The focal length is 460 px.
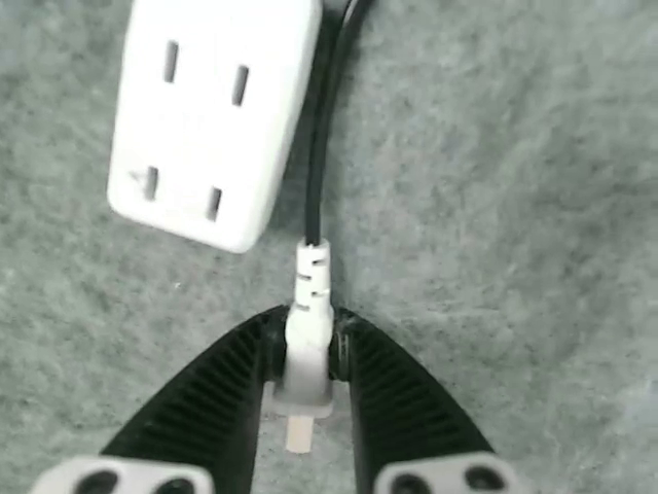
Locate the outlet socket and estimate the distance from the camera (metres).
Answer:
(211, 114), 0.082 metres

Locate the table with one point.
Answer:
(535, 154)

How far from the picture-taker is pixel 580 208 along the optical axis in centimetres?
10.7

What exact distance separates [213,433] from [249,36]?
71mm

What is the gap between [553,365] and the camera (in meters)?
0.13

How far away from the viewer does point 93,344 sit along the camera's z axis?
5.34 inches

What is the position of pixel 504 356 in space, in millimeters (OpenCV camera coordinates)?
(46, 30, 128)

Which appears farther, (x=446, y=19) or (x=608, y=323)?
(x=608, y=323)

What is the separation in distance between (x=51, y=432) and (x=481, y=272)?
14.7 cm

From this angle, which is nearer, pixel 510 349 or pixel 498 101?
pixel 498 101

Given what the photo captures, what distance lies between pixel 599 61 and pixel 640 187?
0.100 ft

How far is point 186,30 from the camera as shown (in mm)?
76

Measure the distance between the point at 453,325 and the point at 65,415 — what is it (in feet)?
0.41

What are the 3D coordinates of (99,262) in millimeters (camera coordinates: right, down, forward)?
(-63, 4, 123)

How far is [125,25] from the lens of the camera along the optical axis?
9.5cm

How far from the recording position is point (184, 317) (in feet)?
0.42

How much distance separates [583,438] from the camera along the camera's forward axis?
0.464 ft

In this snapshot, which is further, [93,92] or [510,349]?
[510,349]

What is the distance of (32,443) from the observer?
0.517 feet
